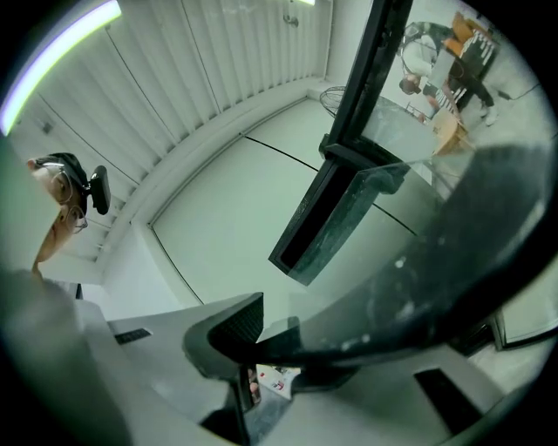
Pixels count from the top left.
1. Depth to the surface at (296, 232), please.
32.3cm
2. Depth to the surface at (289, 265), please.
37.8cm
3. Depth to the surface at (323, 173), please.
24.4cm
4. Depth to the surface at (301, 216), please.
29.9cm
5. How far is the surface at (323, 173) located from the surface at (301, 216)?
10.6cm
